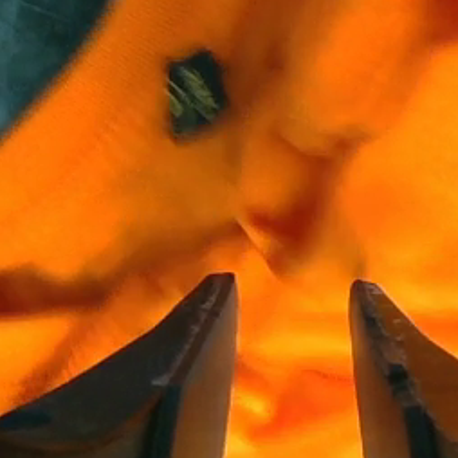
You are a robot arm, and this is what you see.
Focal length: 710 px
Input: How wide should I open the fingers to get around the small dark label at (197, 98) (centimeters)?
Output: about 1 cm
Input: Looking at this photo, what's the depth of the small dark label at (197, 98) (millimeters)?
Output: about 129 mm
